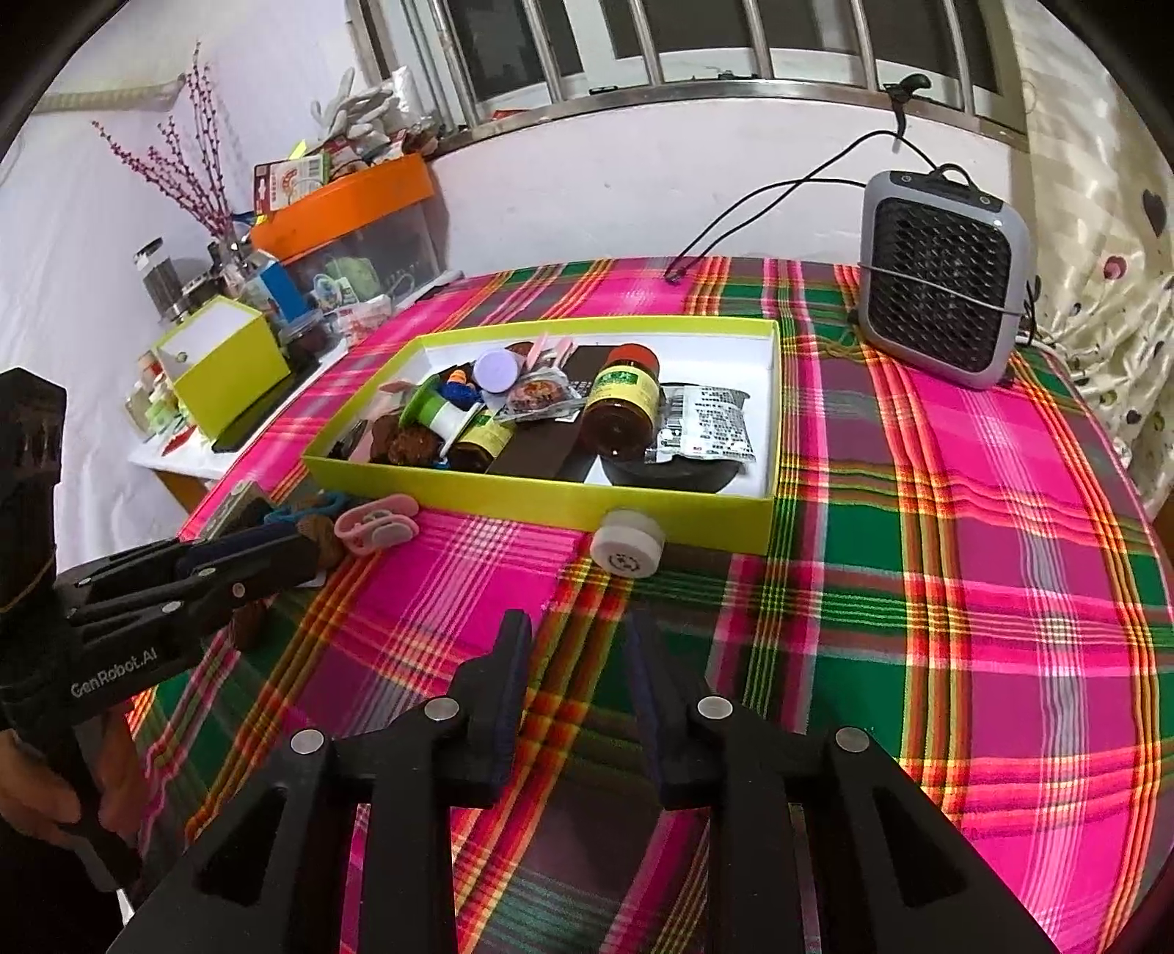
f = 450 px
I'm wondering whether the white cap seen at x=628, y=545 is less wide than 4 centimetres. Reply YES or NO.
=> YES
So how far away from us is the white cap seen at x=628, y=545 in this picture? Answer in centimeters. Digits only.
=> 16.6
